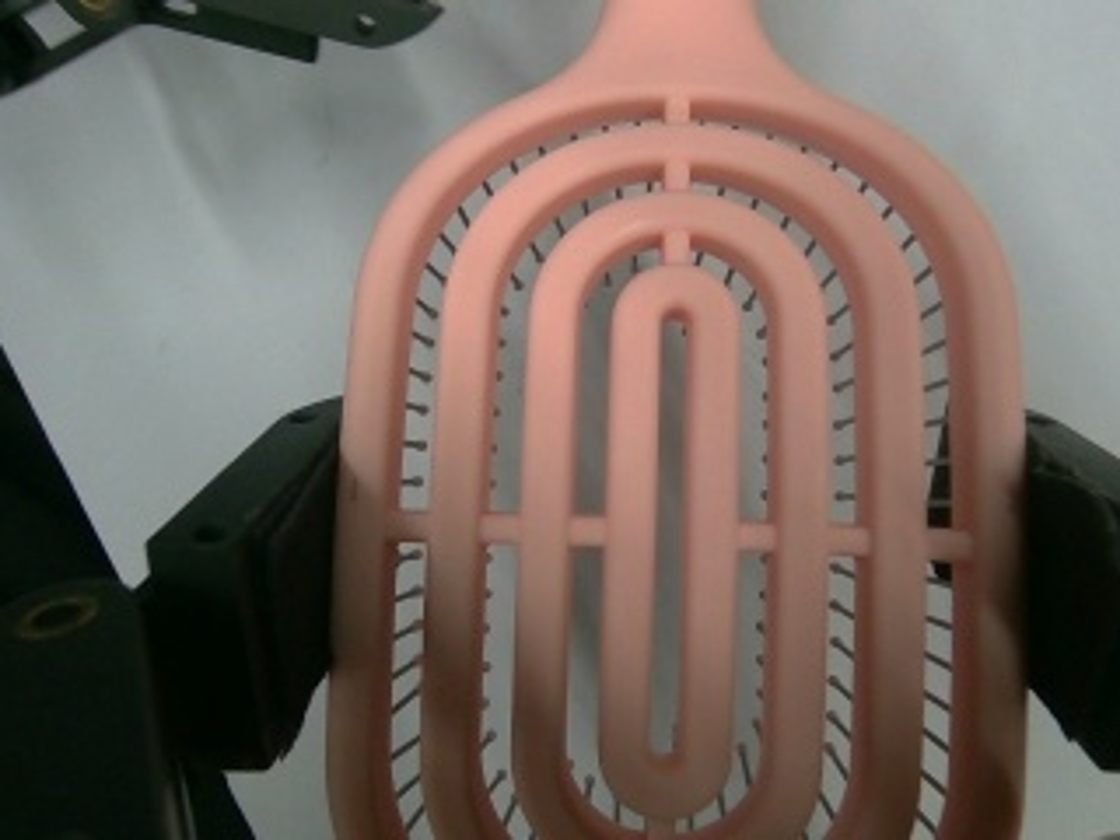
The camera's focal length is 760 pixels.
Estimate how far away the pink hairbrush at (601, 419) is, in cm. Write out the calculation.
Physical size ≈ 7.0 cm
Edge pixels: (348, 419), (1020, 419)
Size in pixels = 1020 - 348 = 672 px
Depth = focal length × physical size / size in pixels = 760 × 7.0 / 672 = 7.9 cm
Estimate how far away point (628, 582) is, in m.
0.075
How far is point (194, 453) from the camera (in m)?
0.151
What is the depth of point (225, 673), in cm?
6.5
